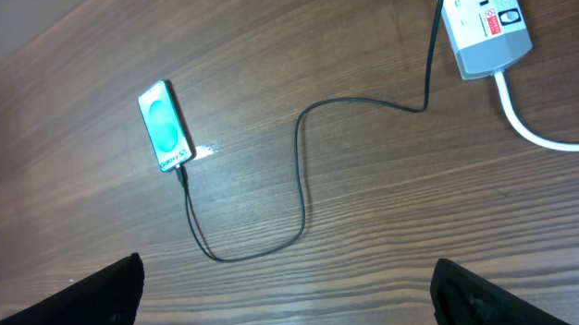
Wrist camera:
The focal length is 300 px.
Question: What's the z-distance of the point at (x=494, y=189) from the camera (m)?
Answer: The camera is 0.329 metres from the point at (x=494, y=189).

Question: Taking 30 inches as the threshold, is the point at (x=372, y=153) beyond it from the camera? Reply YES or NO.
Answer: NO.

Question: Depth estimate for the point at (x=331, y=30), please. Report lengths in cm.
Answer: Roughly 40.1 centimetres from the viewpoint.

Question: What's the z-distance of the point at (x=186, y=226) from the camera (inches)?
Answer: About 19.0 inches from the camera.

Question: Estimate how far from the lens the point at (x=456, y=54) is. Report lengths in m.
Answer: It's 0.334 metres away.

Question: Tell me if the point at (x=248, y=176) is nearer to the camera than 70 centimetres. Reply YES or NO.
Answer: YES.

